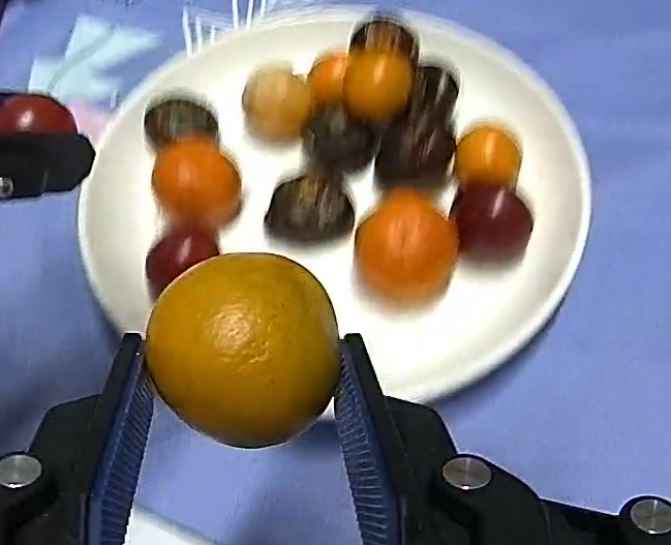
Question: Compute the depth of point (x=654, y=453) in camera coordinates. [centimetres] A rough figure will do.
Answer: 25 cm, roughly.

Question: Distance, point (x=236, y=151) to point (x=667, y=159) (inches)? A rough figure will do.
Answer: Around 10 in.

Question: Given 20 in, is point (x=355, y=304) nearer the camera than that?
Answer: Yes

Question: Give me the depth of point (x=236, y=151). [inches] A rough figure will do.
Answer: I'd estimate 14 in.

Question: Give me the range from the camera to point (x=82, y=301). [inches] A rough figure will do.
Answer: Estimated at 12 in.

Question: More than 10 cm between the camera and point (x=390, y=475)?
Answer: No

